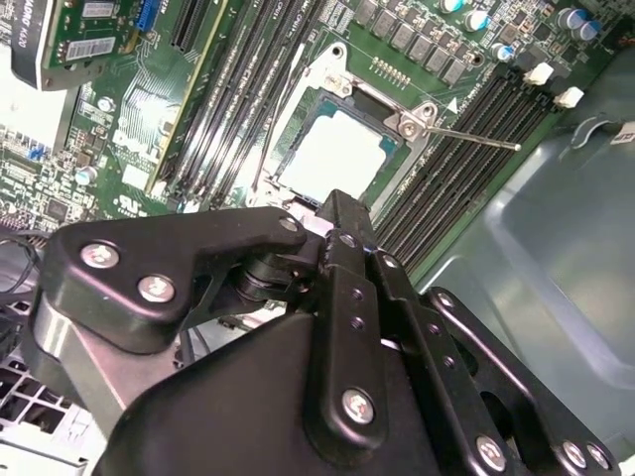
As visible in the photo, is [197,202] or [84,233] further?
[197,202]

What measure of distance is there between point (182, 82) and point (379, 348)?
181mm

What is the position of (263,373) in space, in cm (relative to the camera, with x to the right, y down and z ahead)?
(-0.9, 2.4, 6.8)

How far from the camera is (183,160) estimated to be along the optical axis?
219 mm

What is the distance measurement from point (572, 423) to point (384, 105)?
0.532 feet

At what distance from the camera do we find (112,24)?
16.0 centimetres

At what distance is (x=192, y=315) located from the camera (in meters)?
0.09

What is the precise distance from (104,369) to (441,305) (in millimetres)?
88

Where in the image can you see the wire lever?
(466,137)

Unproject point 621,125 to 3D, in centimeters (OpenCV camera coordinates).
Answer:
(13.7, -5.0, 17.4)

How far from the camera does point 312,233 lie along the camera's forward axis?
0.418 ft

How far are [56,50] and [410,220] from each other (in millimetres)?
187

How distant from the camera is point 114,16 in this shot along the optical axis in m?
0.16

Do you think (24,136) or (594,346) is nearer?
(594,346)

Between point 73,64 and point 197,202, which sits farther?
point 197,202

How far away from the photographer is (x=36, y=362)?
0.246ft

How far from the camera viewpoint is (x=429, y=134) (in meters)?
0.21

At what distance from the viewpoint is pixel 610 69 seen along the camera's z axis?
19.3 centimetres
